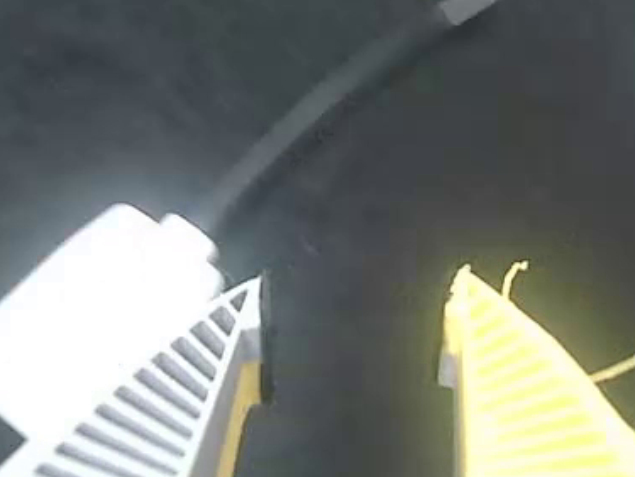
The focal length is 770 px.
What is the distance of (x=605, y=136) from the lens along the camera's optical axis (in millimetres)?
247

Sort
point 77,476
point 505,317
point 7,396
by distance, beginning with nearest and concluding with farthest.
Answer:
1. point 77,476
2. point 505,317
3. point 7,396

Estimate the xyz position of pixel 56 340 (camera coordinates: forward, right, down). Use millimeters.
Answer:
(152, -50, 20)

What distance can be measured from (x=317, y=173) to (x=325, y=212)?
1.1cm

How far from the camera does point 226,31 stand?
0.209 meters

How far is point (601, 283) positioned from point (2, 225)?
0.520 feet

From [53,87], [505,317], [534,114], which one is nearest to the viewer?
[505,317]

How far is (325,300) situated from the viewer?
19.7 cm

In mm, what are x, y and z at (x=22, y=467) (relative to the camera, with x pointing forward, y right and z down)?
(88, -32, 25)

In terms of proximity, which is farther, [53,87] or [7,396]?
[53,87]

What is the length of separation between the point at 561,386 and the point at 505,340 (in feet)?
0.044

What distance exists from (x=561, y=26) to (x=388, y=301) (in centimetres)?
12.6

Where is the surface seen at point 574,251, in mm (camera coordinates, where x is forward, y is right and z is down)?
(223, 75, 4)

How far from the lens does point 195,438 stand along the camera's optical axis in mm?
95

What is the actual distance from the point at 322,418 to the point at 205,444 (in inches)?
3.58

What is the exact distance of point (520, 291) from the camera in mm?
212

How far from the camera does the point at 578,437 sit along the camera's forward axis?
0.092m

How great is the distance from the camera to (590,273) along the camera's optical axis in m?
0.220

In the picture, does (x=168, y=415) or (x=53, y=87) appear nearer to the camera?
(x=168, y=415)

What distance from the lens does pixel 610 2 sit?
272 mm

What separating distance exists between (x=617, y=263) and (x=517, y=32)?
0.273 feet

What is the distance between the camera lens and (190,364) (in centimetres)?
10.7

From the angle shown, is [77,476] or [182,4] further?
[182,4]
